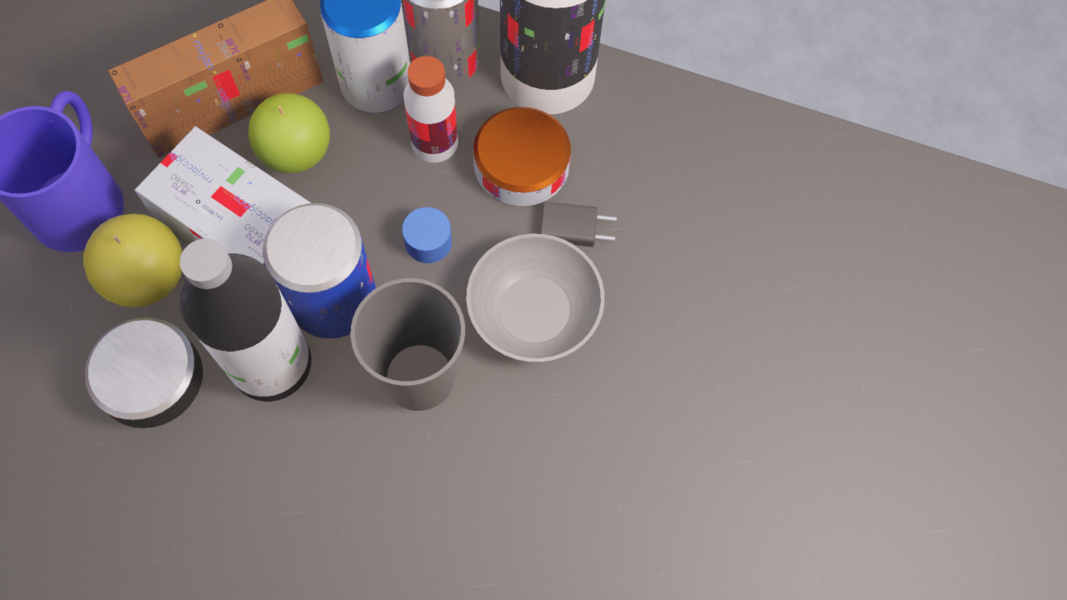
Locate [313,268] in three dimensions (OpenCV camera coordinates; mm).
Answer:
(-164, -23, 784)

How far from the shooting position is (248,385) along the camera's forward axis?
81.8 cm

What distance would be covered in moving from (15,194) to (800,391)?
25.25 inches

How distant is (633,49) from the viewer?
199.1 centimetres

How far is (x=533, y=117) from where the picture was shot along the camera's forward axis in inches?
36.35

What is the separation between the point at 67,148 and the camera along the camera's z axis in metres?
0.90

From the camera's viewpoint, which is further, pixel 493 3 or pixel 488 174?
pixel 493 3

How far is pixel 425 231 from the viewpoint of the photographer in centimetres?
88.9

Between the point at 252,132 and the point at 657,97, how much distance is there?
1.198ft

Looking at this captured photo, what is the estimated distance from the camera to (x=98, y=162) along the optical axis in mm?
870

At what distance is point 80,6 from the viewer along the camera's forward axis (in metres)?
1.00

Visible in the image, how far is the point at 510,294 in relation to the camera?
89.4 cm

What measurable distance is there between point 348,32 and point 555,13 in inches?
6.63

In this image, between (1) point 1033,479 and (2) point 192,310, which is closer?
(2) point 192,310

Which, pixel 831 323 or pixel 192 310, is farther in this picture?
pixel 831 323

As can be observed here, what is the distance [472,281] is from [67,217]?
1.087 ft

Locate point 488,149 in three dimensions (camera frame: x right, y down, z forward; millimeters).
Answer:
(-39, -130, 911)
